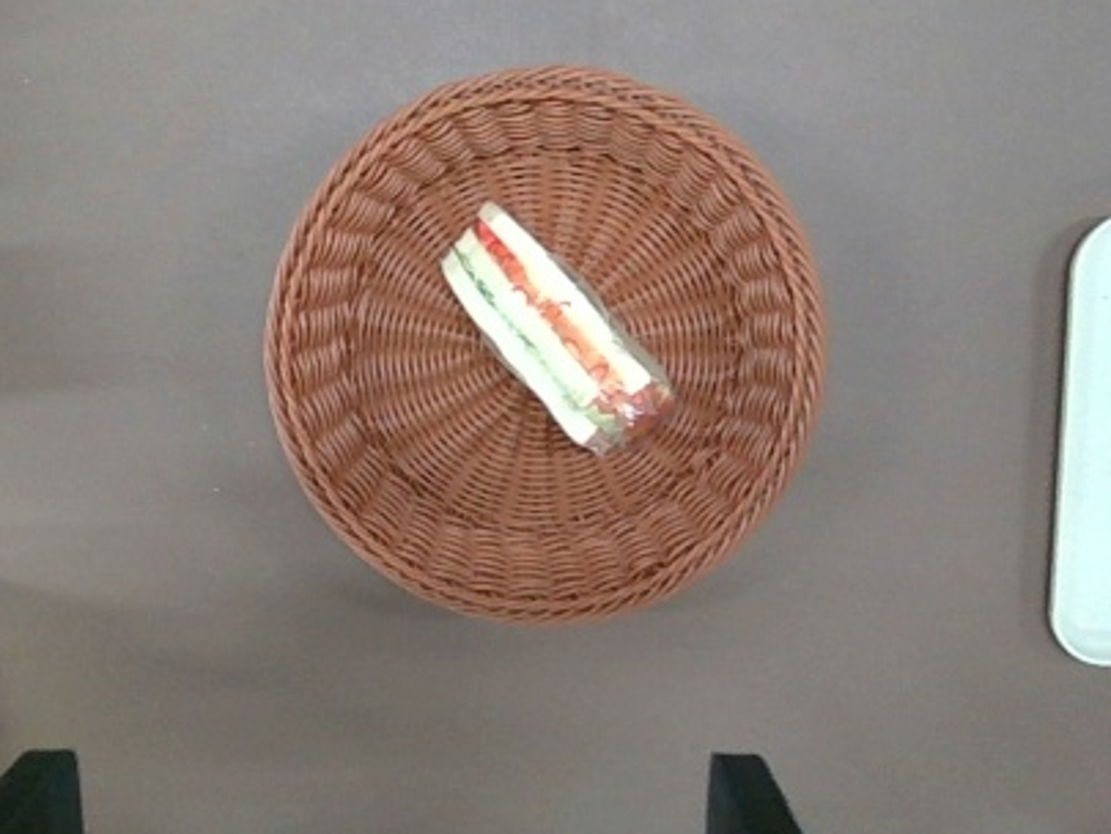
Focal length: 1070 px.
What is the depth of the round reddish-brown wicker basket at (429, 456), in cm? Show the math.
Actual size ~ 28.9 cm
Edge pixels: (267, 344), (821, 344)
Apparent size = 821 - 267 = 554 px
Distance from the camera = focal length * actual size / apparent size = 1070 * 28.9 / 554 = 55.8 cm
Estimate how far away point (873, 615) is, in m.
0.64
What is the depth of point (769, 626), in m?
0.64
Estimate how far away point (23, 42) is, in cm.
59.1
